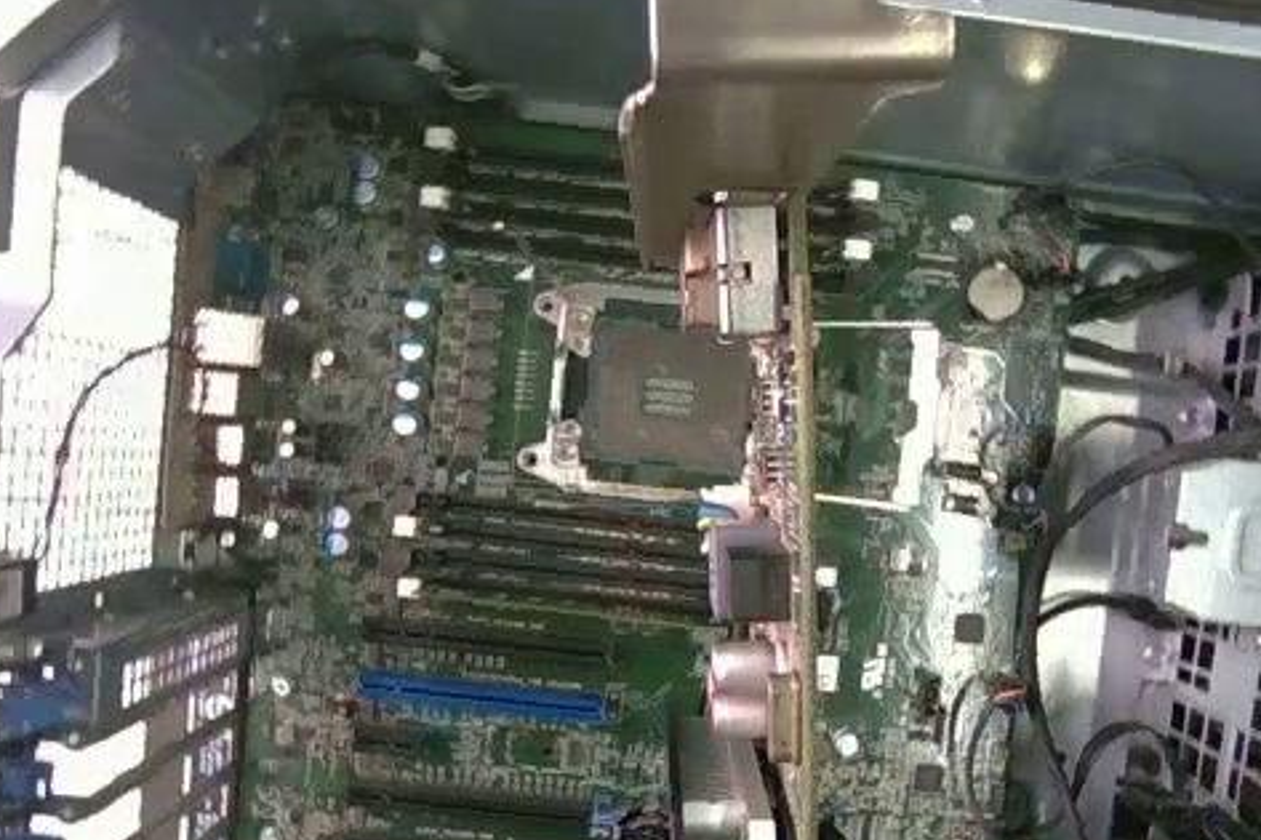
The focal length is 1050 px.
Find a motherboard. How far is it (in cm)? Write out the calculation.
Location: (505, 468)
Edge pixels: (225, 537), (1035, 500)
Size in the image = √((1035 - 225)² + (537 - 500)²) = 811 px
Physical size ≈ 29.5 cm
Distance = focal length × physical size / size in the image = 1050 × 29.5 / 811 = 38.2 cm
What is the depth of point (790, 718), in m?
0.126
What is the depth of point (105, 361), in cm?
29.8
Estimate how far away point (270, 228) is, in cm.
37.3
